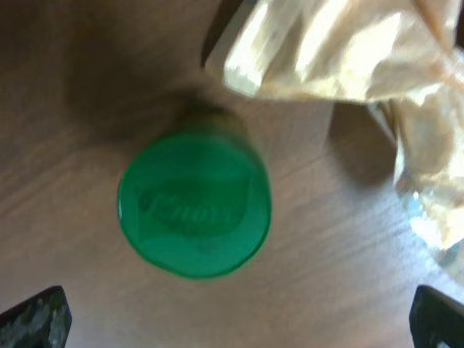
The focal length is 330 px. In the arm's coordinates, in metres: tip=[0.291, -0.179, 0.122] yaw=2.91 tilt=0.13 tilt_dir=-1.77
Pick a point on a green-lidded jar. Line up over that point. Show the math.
Green-lidded jar: pixel (194, 203)
Going straight down, the gripper lands at: (243, 232)
Error right in the picture ~ -0.020 m
Error up in the picture ~ 0.013 m
Picture right, in the arm's axes = (cos(yaw), sin(yaw)) = (cos(2.91), sin(2.91)) = (-0.973, 0.230)
Picture up, in the arm's axes = (-sin(yaw), cos(yaw)) = (-0.230, -0.973)
Move = error right * picture right + error up * picture up = -0.020 * (-0.973, 0.230) + 0.013 * (-0.230, -0.973) = (0.016, -0.017) m
Goal = tip + move = (0.291, -0.179) + (0.016, -0.017) = (0.307, -0.196) m
Length of the move = sqrt(0.016**2 + (-0.017)**2) = 0.023 m
Already lined up (within 0.02 m)? 0.023 >= 0.02, so no
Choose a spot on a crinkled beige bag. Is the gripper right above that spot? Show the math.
Crinkled beige bag: pixel (359, 51)
Going straight down, the gripper lands at: (243, 232)
Error right in the picture ~ 0.055 m
Error up in the picture ~ 0.076 m
Picture right, in the arm's axes = (cos(yaw), sin(yaw)) = (cos(2.91), sin(2.91)) = (-0.973, 0.230)
Picture up, in the arm's axes = (-sin(yaw), cos(yaw)) = (-0.230, -0.973)
Move = error right * picture right + error up * picture up = 0.055 * (-0.973, 0.230) + 0.076 * (-0.230, -0.973) = (-0.071, -0.061) m
Goal = tip + move = (0.291, -0.179) + (-0.071, -0.061) = (0.220, -0.240) m
Length of the move = sqrt((-0.071)**2 + (-0.061)**2) = 0.094 m
Lined up (within 0.02 m)? 0.094 >= 0.02, so no
